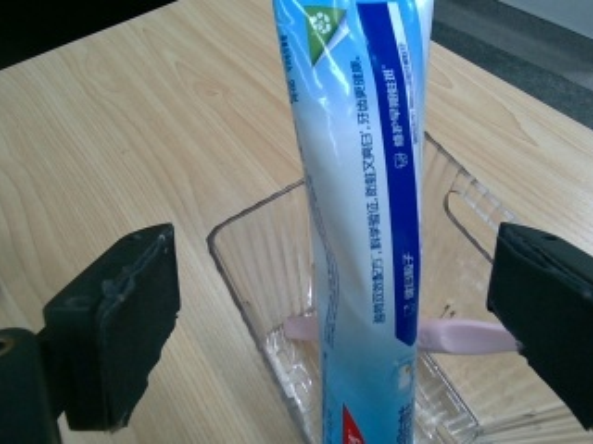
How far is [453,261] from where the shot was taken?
0.539 feet

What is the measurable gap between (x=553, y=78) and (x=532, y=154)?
47.51 inches

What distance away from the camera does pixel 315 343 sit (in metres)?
0.222

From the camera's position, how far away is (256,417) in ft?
0.669

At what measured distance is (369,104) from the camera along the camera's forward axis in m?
0.120

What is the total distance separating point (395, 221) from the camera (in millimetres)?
124

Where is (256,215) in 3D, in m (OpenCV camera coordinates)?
(-0.014, -0.002, 0.146)

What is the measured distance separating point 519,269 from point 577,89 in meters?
1.448

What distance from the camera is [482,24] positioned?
56.30 inches

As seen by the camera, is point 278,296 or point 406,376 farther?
point 278,296

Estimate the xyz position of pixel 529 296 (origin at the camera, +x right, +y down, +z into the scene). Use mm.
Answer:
(48, 15, 82)

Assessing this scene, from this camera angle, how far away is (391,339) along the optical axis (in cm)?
13.1

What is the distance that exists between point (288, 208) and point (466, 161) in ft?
0.632

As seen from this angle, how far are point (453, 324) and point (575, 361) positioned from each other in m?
0.073

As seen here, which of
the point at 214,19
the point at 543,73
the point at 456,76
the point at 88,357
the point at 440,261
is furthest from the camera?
the point at 543,73

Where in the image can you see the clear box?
[241,269]

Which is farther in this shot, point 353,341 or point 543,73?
point 543,73

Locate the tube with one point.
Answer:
[365,185]

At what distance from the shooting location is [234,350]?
22.3 cm
